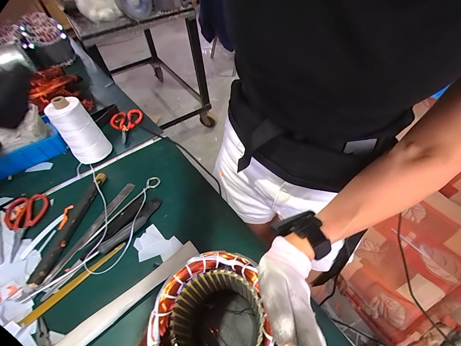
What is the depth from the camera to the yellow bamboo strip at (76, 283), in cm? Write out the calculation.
Edges: (21, 326), (122, 243)
Real size across the view ≈ 24.9 cm
Size in the image = √((122 - 21)² + (326 - 243)²) = 131 px
Focal length ≈ 230 px
Distance = focal length × real size / size in the image = 230 × 24.9 / 131 = 43.7 cm
